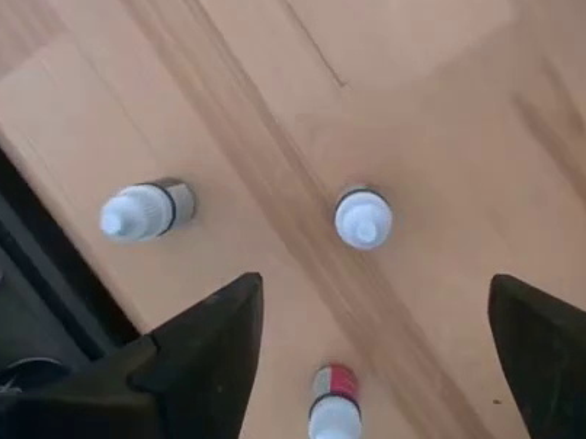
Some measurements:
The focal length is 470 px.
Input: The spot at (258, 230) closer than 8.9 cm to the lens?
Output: no
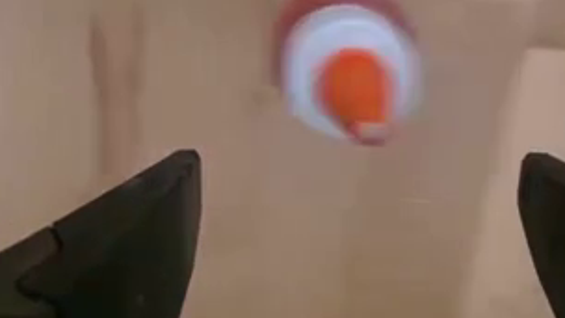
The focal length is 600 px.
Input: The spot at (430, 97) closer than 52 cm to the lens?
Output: yes
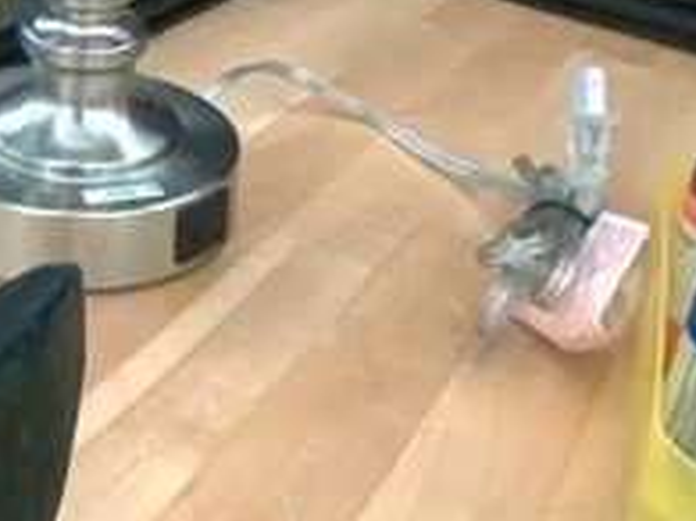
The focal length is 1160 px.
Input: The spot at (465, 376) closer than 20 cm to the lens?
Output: no
